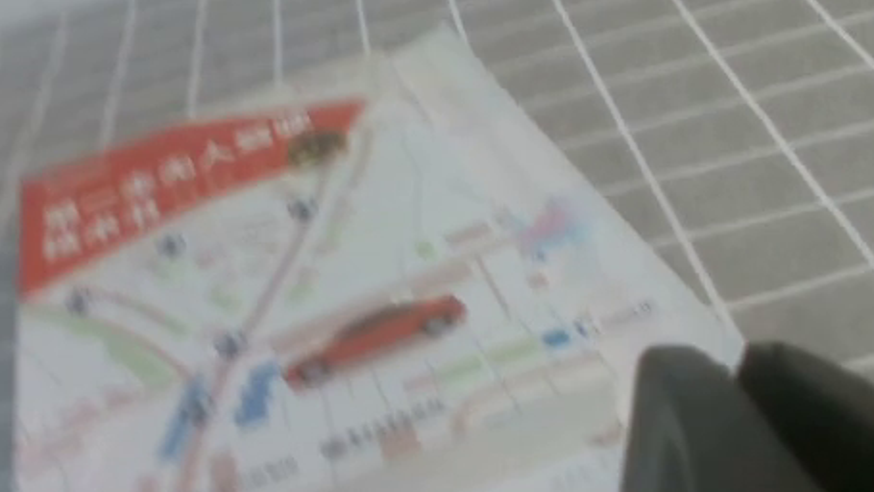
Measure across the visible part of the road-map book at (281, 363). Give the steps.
Physical size ≈ 21.1 cm
Edges: (15, 465), (633, 231)
Size in pixels = sqrt((633 - 15)^2 + (465 - 231)^2) = 661 px
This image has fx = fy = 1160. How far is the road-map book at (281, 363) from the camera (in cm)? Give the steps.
Depth = focal length * physical size / size in pixels = 1160 * 21.1 / 661 = 37.0 cm
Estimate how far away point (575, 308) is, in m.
0.36
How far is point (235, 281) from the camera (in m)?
0.40
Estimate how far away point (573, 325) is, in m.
0.33
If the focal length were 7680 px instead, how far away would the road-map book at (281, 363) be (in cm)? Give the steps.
Depth = focal length * physical size / size in pixels = 7680 * 21.1 / 661 = 245.2 cm
